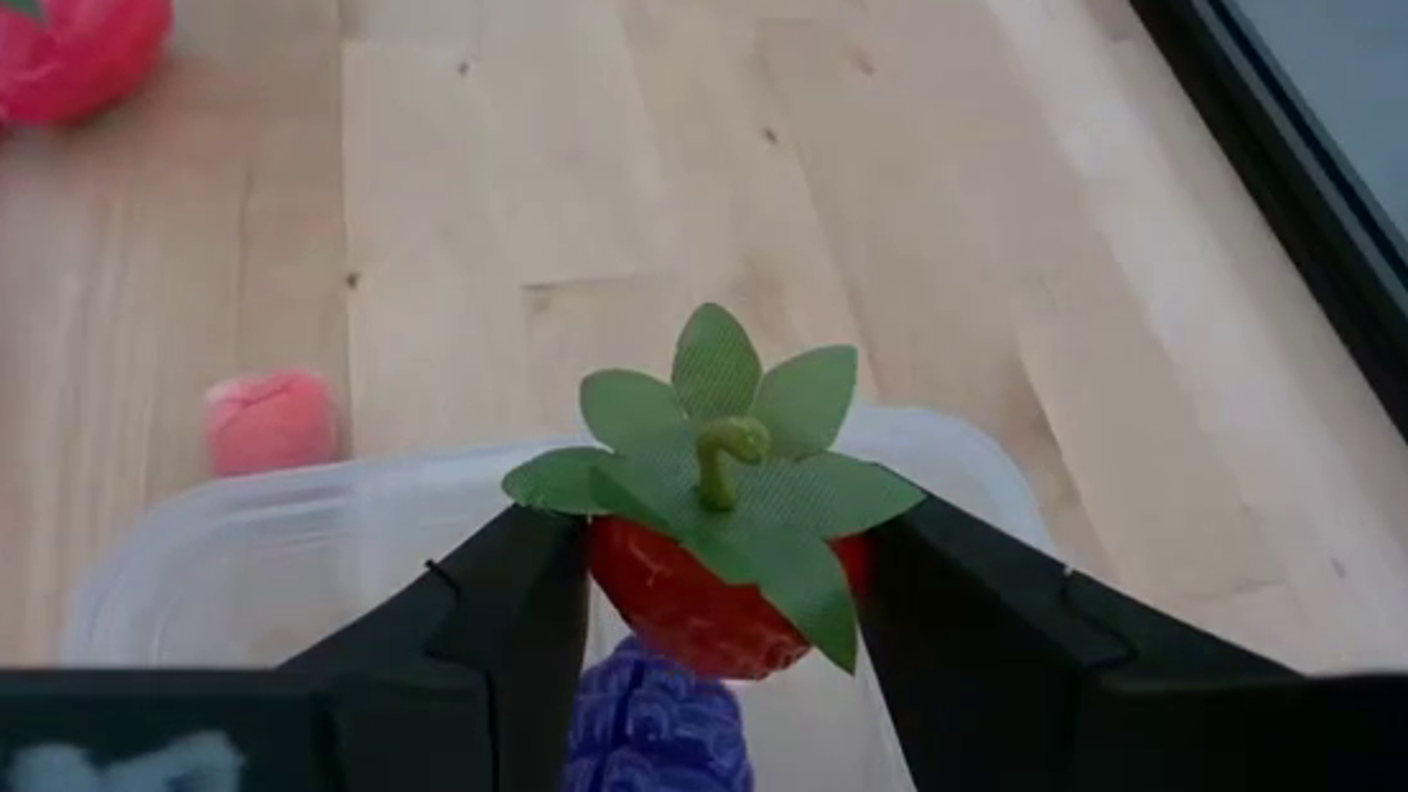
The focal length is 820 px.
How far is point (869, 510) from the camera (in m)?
0.087
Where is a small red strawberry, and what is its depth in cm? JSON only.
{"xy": [732, 510], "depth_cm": 8.3}
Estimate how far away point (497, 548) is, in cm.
7.8
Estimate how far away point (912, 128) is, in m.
0.277
